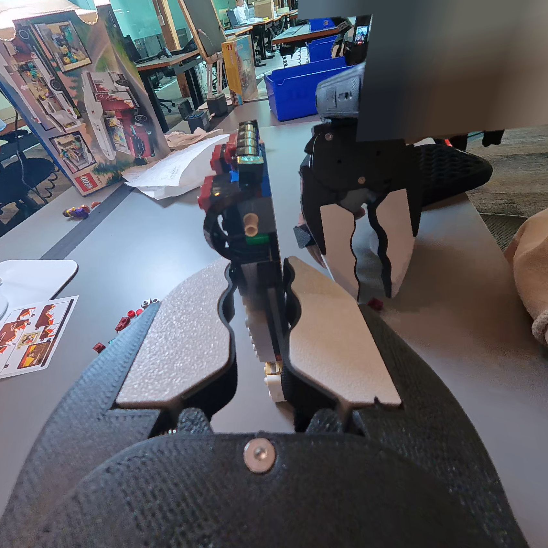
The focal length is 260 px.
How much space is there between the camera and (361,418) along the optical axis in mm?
61

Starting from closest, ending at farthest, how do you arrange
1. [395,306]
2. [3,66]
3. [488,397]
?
1. [488,397]
2. [395,306]
3. [3,66]

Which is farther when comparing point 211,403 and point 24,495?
point 211,403

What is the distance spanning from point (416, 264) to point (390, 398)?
0.252 meters

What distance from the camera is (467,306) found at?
24.1 centimetres

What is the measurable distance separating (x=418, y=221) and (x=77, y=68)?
0.605 m

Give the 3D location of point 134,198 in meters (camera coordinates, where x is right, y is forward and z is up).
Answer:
(-0.273, 0.493, 0.147)

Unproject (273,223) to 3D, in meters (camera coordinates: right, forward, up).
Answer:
(-0.001, 0.102, 0.020)

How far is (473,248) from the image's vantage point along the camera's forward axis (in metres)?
0.290

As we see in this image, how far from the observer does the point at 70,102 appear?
0.455 metres

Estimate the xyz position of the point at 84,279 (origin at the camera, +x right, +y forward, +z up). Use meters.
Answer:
(-0.255, 0.335, -0.008)

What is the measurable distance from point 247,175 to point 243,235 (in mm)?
23

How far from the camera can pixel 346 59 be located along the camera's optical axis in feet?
2.812

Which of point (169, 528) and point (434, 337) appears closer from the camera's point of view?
point (169, 528)

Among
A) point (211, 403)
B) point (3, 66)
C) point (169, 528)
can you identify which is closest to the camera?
point (169, 528)

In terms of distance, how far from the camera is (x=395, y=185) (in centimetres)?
21.6

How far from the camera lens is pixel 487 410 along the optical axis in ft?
0.601

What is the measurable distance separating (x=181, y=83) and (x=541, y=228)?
5845 millimetres

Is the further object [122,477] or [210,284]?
[210,284]

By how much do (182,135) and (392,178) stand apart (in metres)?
0.652

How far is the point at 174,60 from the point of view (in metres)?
2.596

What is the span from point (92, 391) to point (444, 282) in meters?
0.292

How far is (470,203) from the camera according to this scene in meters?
0.346
